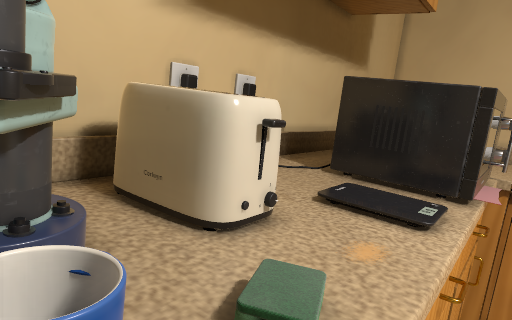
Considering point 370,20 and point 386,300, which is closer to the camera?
point 386,300

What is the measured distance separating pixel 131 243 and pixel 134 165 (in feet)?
0.55

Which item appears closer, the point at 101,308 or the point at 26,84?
the point at 101,308

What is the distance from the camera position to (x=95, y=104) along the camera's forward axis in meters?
0.71

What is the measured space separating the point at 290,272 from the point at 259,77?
0.83m

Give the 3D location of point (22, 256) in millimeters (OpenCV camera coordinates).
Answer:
(-130, 54, 209)

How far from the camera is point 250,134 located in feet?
1.71

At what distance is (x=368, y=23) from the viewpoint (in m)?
1.68

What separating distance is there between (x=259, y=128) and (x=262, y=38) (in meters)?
0.63

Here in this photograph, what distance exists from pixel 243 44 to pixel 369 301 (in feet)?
2.62

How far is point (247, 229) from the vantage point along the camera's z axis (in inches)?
21.59

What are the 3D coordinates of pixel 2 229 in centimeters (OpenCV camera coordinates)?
(-23.0, 6.3, 34.1)

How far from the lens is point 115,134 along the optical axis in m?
0.76

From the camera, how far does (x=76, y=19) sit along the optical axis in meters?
0.65

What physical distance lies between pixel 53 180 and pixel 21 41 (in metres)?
0.45

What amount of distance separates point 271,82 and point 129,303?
3.019 feet

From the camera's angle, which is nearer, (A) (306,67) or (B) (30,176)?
(B) (30,176)

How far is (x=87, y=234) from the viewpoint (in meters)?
0.47

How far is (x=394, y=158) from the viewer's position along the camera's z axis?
946 millimetres

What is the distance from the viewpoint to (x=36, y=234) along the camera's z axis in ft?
1.13

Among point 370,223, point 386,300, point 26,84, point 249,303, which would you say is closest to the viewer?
point 26,84

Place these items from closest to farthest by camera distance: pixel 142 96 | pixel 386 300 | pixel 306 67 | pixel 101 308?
pixel 101 308
pixel 386 300
pixel 142 96
pixel 306 67

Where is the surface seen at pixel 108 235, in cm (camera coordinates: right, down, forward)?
(-18.5, 9.5, 47.1)
